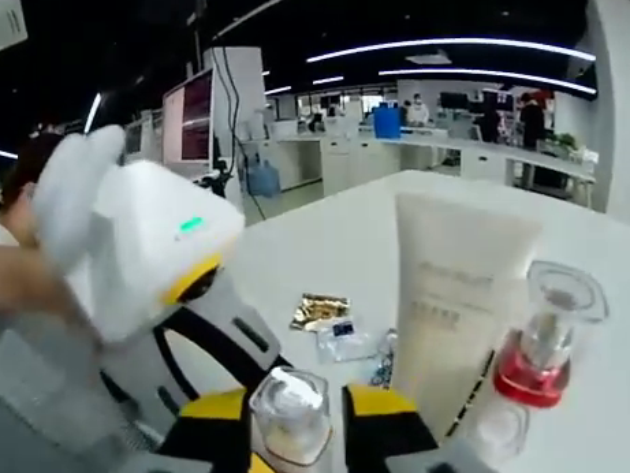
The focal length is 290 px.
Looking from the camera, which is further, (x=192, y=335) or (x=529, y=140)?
(x=529, y=140)

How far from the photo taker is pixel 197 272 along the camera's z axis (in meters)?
0.09

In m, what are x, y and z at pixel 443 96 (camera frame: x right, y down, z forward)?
(2.219, -2.441, 4.187)

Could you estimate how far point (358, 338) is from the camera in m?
0.29

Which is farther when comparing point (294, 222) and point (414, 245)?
point (294, 222)

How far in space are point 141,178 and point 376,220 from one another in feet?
1.85

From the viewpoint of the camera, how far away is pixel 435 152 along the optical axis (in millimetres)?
3932

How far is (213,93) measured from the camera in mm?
520

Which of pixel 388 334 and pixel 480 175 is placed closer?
pixel 388 334

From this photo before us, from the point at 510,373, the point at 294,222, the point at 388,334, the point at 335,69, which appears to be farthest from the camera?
the point at 335,69

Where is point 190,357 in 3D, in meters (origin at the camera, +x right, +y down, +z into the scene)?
(-0.136, 0.132, 0.275)

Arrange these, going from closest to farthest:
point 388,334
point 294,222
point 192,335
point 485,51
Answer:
point 192,335 → point 388,334 → point 294,222 → point 485,51

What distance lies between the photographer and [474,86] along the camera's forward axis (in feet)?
12.71

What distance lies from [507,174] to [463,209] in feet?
7.72

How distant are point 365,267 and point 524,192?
0.80m

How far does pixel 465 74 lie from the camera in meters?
4.17

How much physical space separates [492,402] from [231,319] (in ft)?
0.45

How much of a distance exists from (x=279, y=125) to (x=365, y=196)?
10.188 feet

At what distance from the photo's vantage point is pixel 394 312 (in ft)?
1.07

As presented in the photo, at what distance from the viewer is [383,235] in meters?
0.54

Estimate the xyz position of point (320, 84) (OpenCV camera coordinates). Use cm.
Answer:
(13.9, -300.3, 509.5)

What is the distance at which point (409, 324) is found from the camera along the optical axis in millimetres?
120

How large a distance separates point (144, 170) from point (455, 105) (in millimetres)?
5166
